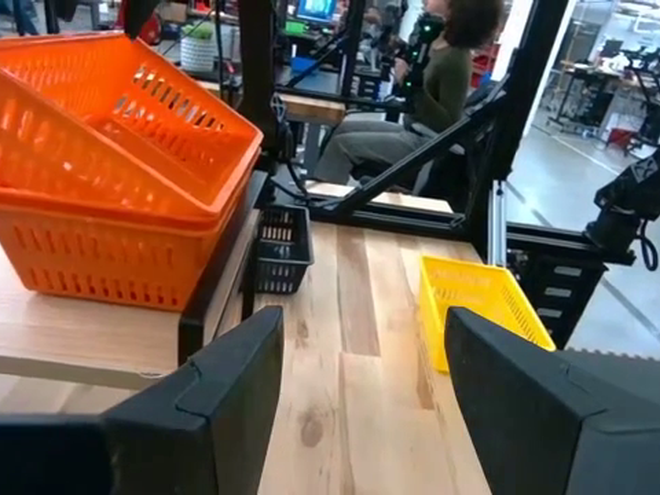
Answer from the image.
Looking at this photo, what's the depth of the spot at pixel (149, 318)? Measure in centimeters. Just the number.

23.7

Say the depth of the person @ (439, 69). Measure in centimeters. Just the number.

154.9

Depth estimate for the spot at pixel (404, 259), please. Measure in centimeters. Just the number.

66.8

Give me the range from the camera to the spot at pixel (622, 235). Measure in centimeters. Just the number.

75.0

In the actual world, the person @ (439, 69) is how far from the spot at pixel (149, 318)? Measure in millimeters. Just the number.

1542

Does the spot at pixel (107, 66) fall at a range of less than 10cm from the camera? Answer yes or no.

no

